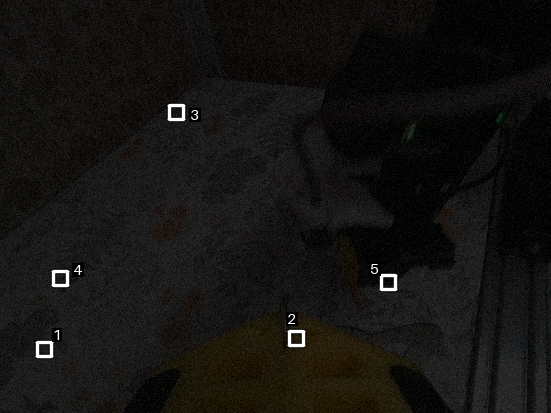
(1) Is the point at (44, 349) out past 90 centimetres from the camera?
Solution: No
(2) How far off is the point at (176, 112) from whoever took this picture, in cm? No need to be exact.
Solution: 80 centimetres
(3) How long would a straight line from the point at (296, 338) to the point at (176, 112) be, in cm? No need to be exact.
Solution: 80 centimetres
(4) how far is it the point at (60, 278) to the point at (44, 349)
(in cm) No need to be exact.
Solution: 11 centimetres
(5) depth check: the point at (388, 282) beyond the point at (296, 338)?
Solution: Yes
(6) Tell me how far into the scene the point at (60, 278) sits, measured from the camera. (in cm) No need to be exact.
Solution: 49 centimetres
